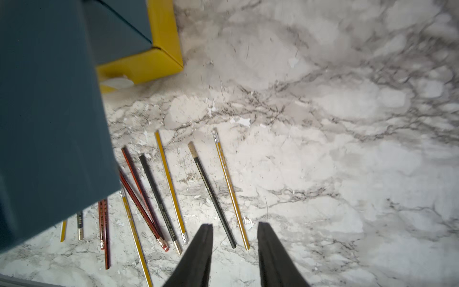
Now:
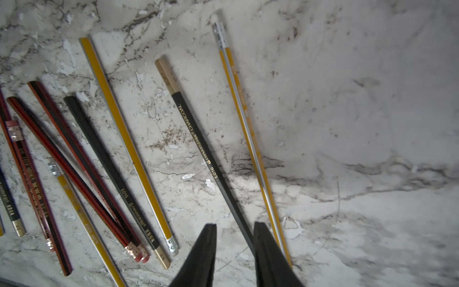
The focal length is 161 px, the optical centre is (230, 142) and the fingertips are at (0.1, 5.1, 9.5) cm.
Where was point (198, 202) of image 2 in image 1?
[201, 211]
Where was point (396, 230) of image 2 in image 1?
[292, 221]
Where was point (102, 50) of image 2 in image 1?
[162, 136]
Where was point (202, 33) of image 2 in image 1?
[208, 134]
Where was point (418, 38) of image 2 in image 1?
[284, 143]
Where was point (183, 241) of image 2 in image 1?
[191, 236]
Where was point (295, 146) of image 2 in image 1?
[247, 182]
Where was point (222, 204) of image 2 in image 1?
[213, 211]
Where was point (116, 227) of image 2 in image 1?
[153, 227]
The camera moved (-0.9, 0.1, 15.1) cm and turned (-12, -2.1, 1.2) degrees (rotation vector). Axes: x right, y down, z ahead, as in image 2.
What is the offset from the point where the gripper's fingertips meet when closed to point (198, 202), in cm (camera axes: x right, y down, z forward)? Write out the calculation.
Same point in image 1: (201, 211)
Lens distortion: small, but non-square pixels can throw off triangulation
Depth ~ 14.3 cm
Right of the camera ~ -2.9 cm
Down from the camera ~ 5.0 cm
From the fingertips = (right, down, depth) - fingertips = (-2.9, 5.0, 14.3) - (0.1, 5.1, 9.5) = (-3.0, -0.1, 4.8) cm
Between the fingers? no
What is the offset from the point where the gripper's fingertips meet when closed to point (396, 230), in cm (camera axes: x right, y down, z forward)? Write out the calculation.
Same point in image 1: (292, 221)
Lens distortion: small
Without the rotation = (292, 221) rotated by (12, 2.1, -1.2) degrees = (295, 182)
Disparity in x = 295 - 396 = -101 px
Pixels from centre = 295 - 230 = 65 px
Depth = (focal length * move right - pixels from centre * move ahead) / disparity = (161 * (-0.9) - 65 * 15.1) / (-101) = (-144.9 - 981.5) / (-101) = -1126.4 / (-101) = 11.2 cm
Right of the camera ~ 11.6 cm
Down from the camera ~ 5.7 cm
From the fingertips = (right, down, depth) - fingertips = (11.6, 5.7, 11.2) - (0.1, 5.1, 9.5) = (11.5, 0.6, 1.7) cm
Between the fingers? no
